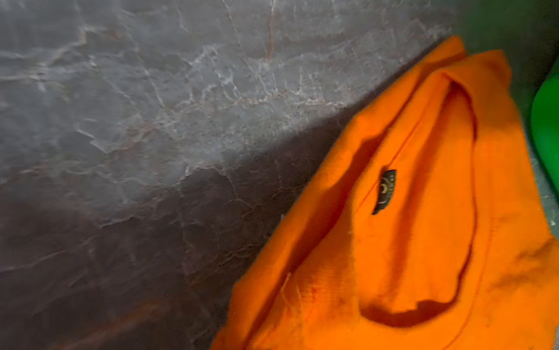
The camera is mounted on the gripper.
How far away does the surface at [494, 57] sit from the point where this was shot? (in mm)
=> 233
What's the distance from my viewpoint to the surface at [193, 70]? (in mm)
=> 136
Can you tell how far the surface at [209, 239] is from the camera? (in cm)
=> 13.5
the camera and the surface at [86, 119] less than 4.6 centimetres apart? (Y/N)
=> N.
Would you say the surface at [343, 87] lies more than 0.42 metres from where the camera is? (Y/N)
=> N.
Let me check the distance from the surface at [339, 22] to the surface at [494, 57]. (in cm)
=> 11.6
